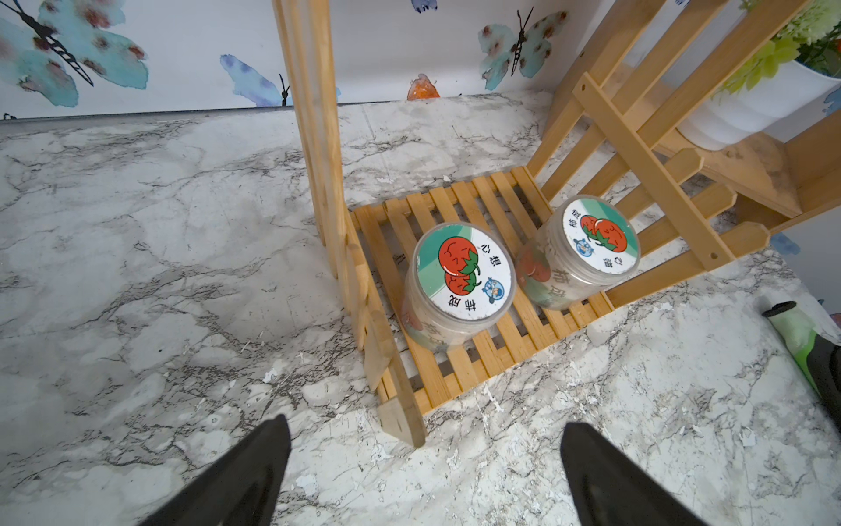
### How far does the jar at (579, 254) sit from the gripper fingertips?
The Euclidean distance from the gripper fingertips to the jar at (579, 254) is 212 mm.

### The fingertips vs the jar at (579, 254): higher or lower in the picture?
In the picture, the fingertips appear lower than the jar at (579, 254).

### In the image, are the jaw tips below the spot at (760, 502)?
No.

